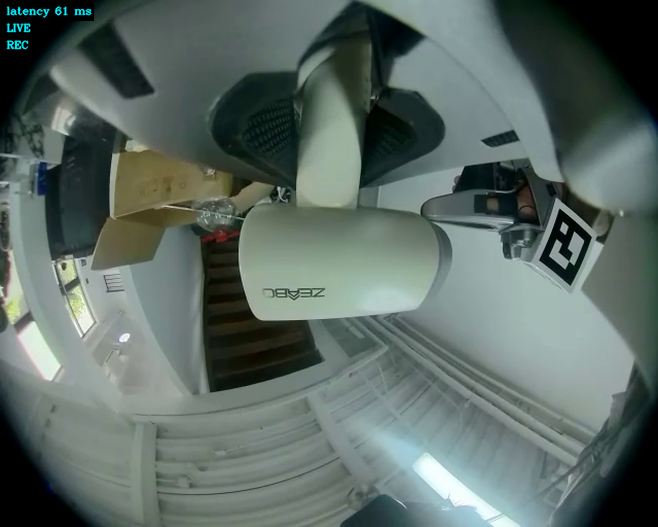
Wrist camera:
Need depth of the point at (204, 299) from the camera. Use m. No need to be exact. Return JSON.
{"value_m": 1.7}
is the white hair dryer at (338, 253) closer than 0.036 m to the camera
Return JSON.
{"value": false}
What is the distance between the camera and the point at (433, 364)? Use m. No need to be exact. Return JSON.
{"value_m": 1.4}
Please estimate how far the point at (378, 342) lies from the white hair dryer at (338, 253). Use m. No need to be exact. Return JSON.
{"value_m": 2.1}
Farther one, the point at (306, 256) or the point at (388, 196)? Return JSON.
{"value": "point at (388, 196)"}
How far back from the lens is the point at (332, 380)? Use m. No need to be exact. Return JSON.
{"value_m": 1.4}
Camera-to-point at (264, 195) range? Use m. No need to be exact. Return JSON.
{"value_m": 0.9}
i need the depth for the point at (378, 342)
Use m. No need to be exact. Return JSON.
{"value_m": 1.8}
